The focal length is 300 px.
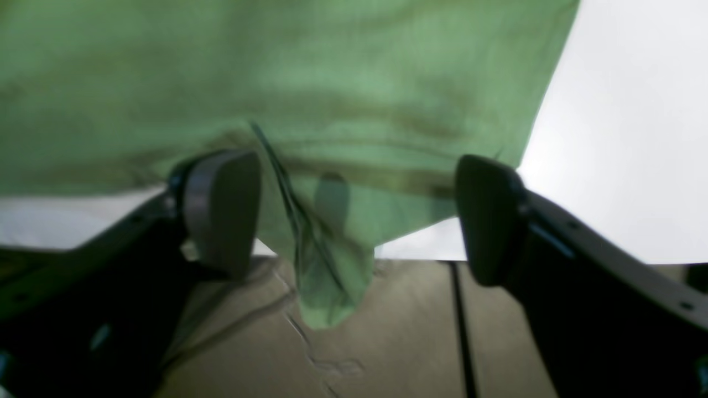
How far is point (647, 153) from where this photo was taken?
0.148m

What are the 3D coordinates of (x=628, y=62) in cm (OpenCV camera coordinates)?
(12.6, -6.4, 13.8)

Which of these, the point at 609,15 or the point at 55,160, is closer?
the point at 609,15

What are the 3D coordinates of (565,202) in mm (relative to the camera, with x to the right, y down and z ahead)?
(115, 1, 165)

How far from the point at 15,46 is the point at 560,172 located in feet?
1.277

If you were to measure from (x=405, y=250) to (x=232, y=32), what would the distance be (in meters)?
0.172

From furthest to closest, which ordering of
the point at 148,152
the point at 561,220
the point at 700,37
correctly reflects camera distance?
1. the point at 148,152
2. the point at 700,37
3. the point at 561,220

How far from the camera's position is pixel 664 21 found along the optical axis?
0.130 meters

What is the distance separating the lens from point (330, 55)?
0.559 feet

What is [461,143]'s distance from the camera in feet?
0.550

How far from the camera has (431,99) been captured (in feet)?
0.540

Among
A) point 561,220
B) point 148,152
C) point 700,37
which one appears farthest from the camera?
point 148,152

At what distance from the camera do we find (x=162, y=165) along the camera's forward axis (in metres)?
0.228

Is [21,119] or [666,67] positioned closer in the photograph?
[666,67]

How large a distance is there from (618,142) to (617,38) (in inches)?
1.92

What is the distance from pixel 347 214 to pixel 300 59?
9.6 centimetres

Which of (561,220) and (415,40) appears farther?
(415,40)

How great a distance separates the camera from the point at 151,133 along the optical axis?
0.221 metres

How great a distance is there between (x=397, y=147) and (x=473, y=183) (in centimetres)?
9.1

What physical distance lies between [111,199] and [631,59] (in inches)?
14.21

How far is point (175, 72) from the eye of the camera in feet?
0.656

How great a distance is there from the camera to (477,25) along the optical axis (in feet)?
0.487

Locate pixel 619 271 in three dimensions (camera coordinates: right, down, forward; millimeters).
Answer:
(46, 13, 53)
